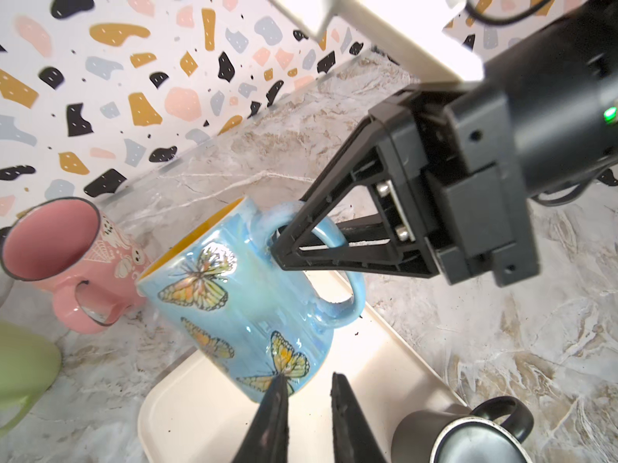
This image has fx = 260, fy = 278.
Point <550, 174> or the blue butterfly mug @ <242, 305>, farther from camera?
The blue butterfly mug @ <242, 305> is farther.

